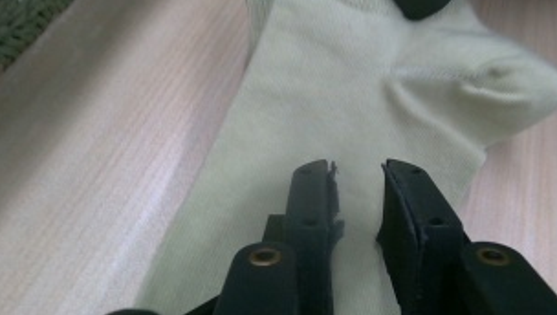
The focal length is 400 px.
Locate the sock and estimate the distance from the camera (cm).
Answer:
(371,86), 13.2 cm

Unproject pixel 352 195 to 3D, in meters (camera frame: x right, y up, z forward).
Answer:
(0.021, -0.010, 0.108)

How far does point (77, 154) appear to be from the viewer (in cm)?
12.1

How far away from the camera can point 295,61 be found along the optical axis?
133mm

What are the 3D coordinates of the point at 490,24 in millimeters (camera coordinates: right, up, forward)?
(99, 62, 177)

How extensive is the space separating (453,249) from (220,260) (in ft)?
0.174

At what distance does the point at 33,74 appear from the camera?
13.2 centimetres

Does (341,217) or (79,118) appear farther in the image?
(79,118)

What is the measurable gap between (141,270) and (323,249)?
2.19 inches

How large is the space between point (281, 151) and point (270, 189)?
0.013 meters

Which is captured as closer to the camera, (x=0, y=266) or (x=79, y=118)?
(x=0, y=266)

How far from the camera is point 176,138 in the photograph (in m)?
0.128

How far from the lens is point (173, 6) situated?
0.154 metres

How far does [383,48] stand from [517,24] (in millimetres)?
91

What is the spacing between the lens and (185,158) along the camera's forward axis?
12.5 cm

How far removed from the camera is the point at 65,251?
0.353 feet

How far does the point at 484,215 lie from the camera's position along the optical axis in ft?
0.417

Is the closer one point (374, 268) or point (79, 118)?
point (374, 268)
